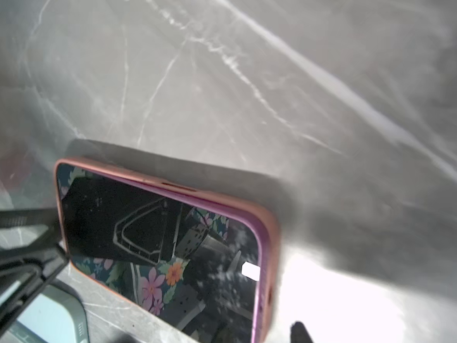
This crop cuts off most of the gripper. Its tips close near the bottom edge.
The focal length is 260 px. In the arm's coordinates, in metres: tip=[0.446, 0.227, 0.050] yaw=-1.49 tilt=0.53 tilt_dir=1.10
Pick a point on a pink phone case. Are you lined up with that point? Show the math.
Pink phone case: at (235, 208)
Spot straight below the gripper: (254, 335)
Offset right in the image ≈ -0.020 m
Offset up in the image ≈ 0.037 m
Image right, in the arm's axes = (cos(yaw), sin(yaw)) = (cos(-1.49), sin(-1.49)) = (0.081, -0.997)
Image up, in the arm's axes = (-sin(yaw), cos(yaw)) = (0.997, 0.081)
Move = offset right × image right + offset up × image up = -0.020 × (0.081, -0.997) + 0.037 × (0.997, 0.081) = (0.035, 0.023) m
New position = tip + move = (0.446, 0.227) + (0.035, 0.023) = (0.481, 0.250) m
Distance to move = √(0.035² + 0.023²) = 0.042 m
Lined up (within 0.02 m)? 0.042 ≥ 0.02, so no
